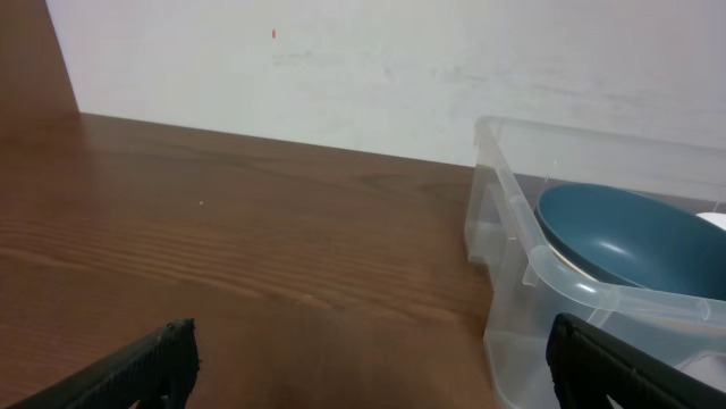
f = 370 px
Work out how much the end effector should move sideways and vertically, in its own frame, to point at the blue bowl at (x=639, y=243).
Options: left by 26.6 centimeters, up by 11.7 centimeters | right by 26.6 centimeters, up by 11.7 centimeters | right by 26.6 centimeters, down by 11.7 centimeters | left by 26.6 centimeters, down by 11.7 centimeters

right by 26.6 centimeters, down by 11.7 centimeters

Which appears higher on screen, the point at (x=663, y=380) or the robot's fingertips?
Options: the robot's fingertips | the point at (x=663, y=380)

the robot's fingertips

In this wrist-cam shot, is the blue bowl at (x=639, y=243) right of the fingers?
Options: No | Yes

Yes

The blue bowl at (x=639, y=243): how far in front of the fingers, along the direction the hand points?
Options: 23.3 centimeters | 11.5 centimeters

23.3 centimeters

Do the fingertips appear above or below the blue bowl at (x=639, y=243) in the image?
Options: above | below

below

